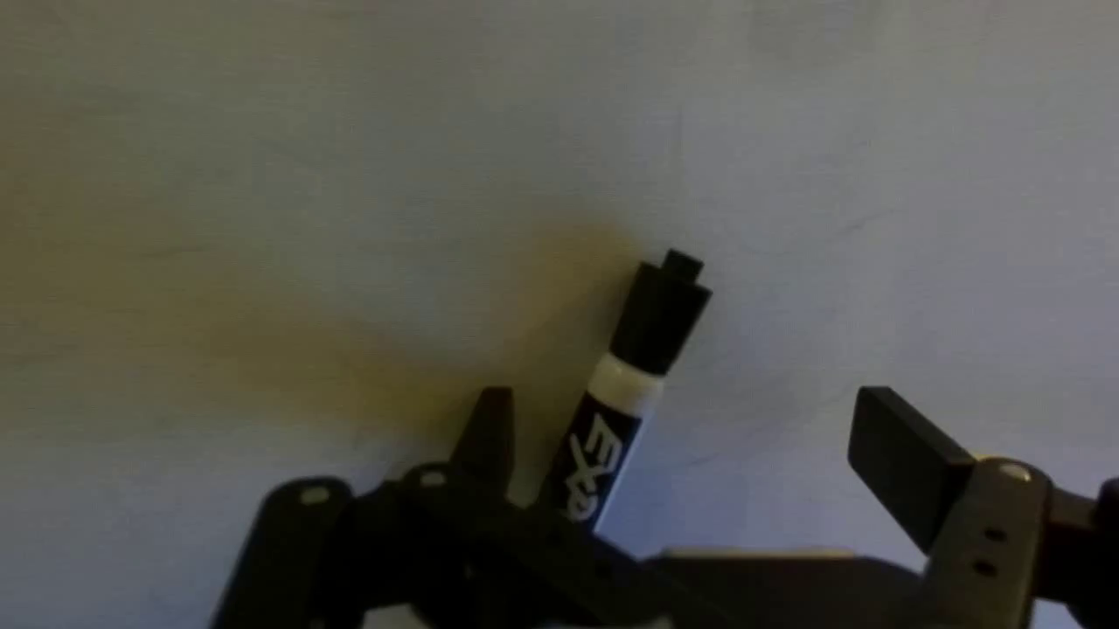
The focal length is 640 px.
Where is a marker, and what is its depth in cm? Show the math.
Pixel: (666, 300)
Endpoints: (595, 371), (657, 401)
Span in pixels = sqrt((657 - 595)^2 + (401 - 371)^2) = 69 px
True span ≈ 1.7 cm
Depth = focal length * true span / span in pixels = 640 * 1.7 / 69 = 15.8 cm
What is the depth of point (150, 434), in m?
0.135
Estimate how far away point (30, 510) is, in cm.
13.2
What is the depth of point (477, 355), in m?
0.152
